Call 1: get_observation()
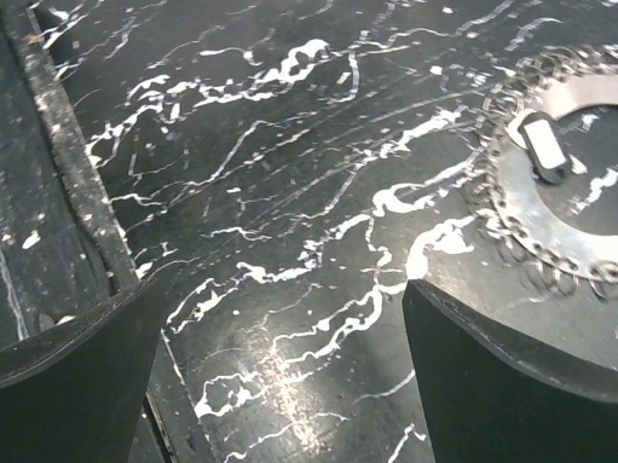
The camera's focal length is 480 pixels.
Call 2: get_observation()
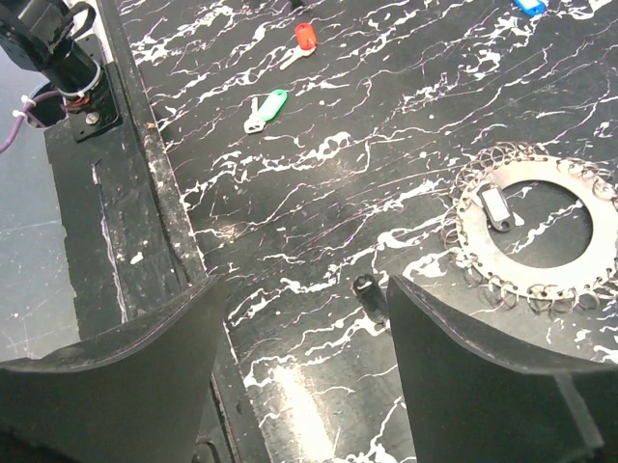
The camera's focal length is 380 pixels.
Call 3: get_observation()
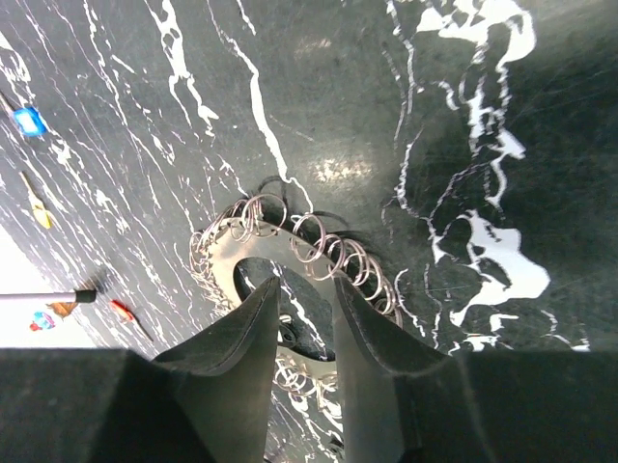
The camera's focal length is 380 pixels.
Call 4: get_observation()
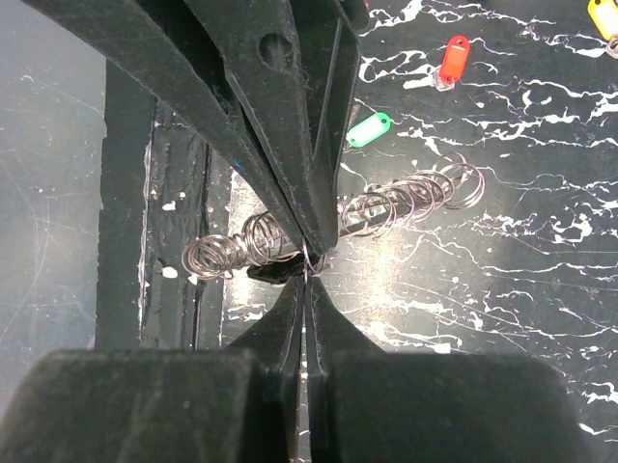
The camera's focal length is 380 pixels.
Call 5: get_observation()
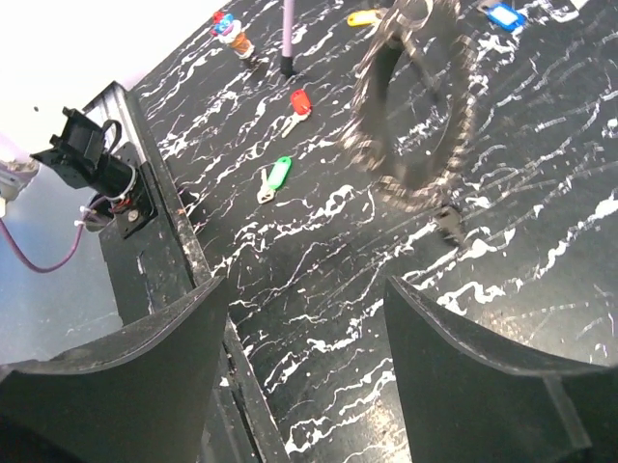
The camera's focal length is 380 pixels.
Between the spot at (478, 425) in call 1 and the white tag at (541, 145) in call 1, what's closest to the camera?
spot at (478, 425) in call 1

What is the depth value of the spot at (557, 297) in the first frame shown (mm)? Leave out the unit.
292

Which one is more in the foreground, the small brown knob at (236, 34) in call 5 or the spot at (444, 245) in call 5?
spot at (444, 245) in call 5

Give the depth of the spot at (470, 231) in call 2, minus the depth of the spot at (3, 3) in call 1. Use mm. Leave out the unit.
-69

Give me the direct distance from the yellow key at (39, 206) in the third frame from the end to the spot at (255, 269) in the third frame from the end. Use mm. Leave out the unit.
366

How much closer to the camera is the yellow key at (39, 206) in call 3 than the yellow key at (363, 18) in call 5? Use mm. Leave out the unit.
84

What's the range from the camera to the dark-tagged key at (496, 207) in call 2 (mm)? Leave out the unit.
349

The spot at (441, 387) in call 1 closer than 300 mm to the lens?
yes

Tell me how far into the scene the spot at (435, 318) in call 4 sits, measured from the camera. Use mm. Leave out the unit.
423

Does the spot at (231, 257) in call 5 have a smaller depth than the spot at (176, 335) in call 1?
no

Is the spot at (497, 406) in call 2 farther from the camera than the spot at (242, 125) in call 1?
no

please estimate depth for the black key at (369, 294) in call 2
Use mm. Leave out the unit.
348

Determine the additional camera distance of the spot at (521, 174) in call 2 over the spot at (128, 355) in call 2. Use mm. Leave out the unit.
287

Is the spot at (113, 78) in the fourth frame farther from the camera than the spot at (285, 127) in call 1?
yes

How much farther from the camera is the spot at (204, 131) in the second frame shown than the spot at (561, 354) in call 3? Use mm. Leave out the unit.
434

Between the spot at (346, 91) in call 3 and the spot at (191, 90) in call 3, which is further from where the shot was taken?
spot at (191, 90) in call 3

